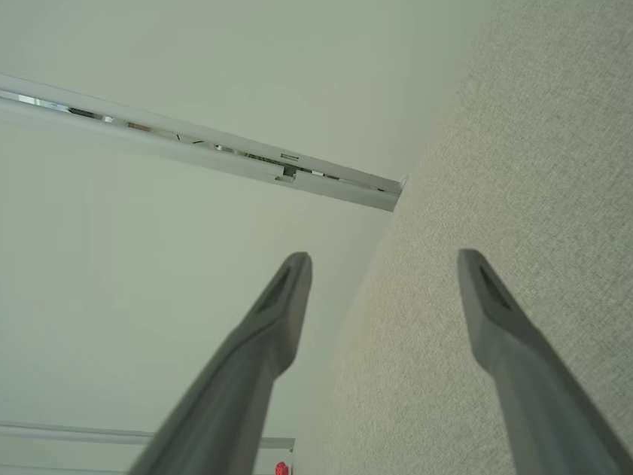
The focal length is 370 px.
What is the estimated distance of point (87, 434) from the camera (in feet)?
4.03

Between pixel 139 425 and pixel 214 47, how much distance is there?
116.1 cm

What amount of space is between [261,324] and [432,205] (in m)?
0.29

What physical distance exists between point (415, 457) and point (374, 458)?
0.249 feet

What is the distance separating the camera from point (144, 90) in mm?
690

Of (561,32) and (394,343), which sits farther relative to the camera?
(394,343)

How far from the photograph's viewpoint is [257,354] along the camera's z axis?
0.262ft

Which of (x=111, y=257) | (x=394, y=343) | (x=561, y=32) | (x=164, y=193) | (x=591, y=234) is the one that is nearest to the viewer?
(x=591, y=234)

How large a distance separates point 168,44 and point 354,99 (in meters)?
0.33

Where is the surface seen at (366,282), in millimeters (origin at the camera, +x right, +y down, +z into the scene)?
(65, 58, 473)

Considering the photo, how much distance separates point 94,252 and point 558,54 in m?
0.92

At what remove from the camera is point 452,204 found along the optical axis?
304 millimetres

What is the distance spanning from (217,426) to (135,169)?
2.589ft

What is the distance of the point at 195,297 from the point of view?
0.95 metres

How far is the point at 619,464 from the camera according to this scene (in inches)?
1.92

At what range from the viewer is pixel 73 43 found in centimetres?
64.8

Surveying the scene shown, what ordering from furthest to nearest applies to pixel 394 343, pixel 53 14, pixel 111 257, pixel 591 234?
pixel 111 257, pixel 53 14, pixel 394 343, pixel 591 234

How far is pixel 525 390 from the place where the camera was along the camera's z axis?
0.213 ft

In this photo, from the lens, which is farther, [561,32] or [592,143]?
[561,32]

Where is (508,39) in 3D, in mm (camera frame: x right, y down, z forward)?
(160, -166, 287)

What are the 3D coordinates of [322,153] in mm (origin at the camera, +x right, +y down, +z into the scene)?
(13, -169, 758)

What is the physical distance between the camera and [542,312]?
0.611ft

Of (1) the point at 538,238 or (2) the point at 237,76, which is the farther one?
(2) the point at 237,76
